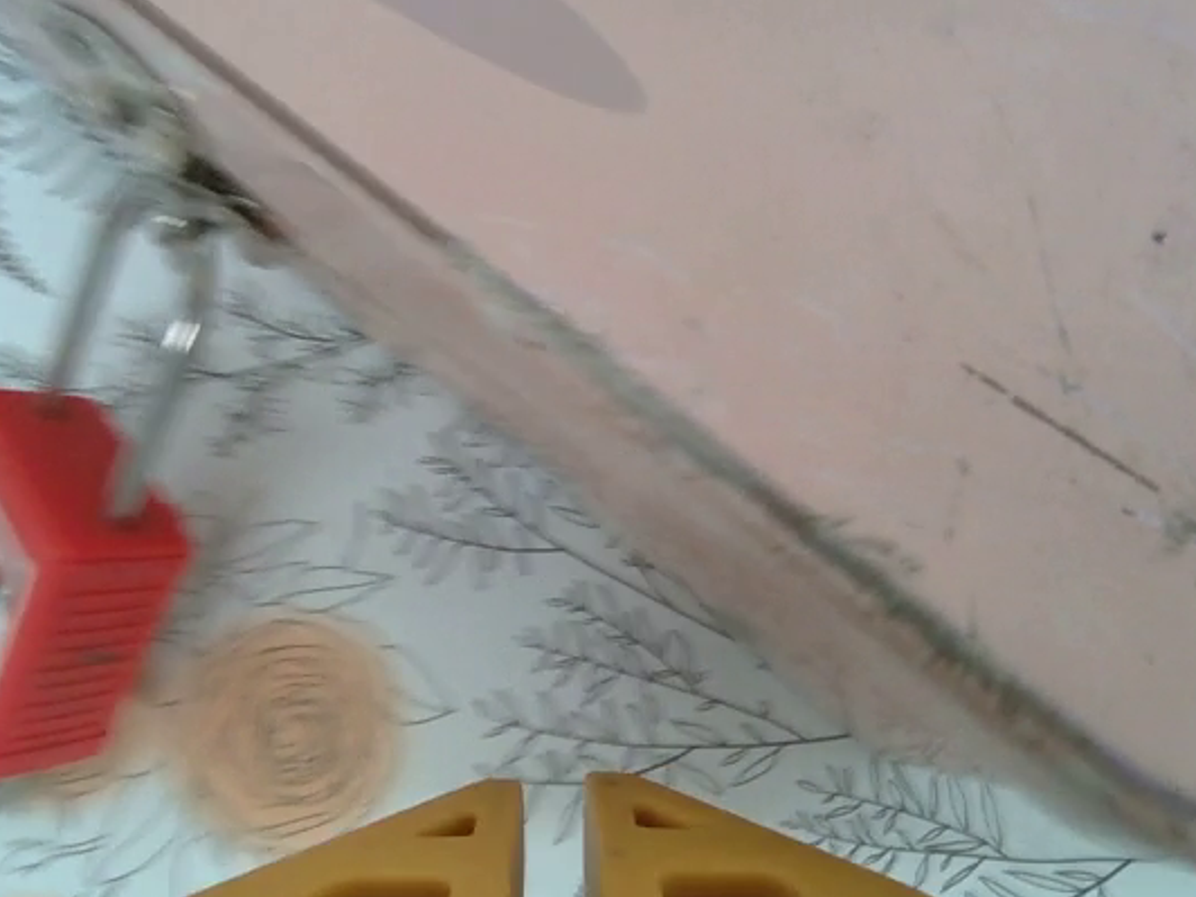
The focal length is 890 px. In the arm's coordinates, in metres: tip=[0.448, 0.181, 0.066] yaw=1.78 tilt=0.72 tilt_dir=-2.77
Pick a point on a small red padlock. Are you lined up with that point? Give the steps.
Small red padlock: pixel (48, 560)
Going straight down, the gripper lands at: (598, 792)
Gap right in the picture ≈ -0.067 m
Gap up in the picture ≈ 0.031 m
Picture right, in the arm's axes = (cos(yaw), sin(yaw)) = (cos(1.78), sin(1.78)) = (-0.208, 0.978)
Picture up, in the arm's axes = (-sin(yaw), cos(yaw)) = (-0.978, -0.208)
Move = gap right × picture right + gap up × picture up = -0.067 × (-0.208, 0.978) + 0.031 × (-0.978, -0.208) = (-0.016, -0.072) m
Target = tip + move = (0.448, 0.181) + (-0.016, -0.072) = (0.432, 0.109) m
Length of the move = √((-0.016)² + (-0.072)²) = 0.074 m
Lined up (within 0.02 m)? 0.074 ≥ 0.02, so no
